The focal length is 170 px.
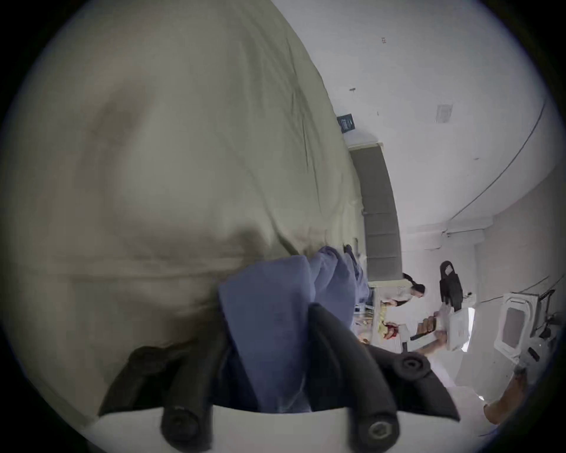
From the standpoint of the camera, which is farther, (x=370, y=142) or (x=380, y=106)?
(x=370, y=142)

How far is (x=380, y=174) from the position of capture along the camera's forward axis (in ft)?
3.844

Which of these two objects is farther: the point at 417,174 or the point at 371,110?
the point at 417,174

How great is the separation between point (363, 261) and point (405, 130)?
1.214 meters

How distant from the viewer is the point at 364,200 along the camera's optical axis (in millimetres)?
1174

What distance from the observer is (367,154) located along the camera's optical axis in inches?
49.39

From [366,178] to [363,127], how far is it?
1.479 ft

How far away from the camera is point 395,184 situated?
194.9cm

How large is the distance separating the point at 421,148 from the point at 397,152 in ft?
0.944

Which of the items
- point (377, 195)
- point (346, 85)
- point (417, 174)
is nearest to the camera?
point (346, 85)

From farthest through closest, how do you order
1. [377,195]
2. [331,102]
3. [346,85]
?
[377,195] → [331,102] → [346,85]

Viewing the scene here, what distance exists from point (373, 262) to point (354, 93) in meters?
1.196

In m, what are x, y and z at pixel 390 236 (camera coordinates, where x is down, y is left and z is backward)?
(0.069, -0.761, -1.040)

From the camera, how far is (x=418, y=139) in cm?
109.6

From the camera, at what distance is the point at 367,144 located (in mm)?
1289

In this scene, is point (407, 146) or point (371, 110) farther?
point (407, 146)

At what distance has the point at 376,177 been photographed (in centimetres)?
117.9

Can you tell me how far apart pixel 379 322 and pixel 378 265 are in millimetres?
400

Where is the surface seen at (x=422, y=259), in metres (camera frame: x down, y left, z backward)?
(0.927, -3.943, -3.618)

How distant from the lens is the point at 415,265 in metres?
3.675

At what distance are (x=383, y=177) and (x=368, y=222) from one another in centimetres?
40.6

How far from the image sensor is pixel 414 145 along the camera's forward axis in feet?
3.937

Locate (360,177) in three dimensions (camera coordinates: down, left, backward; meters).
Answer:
(-0.400, -0.623, -1.229)
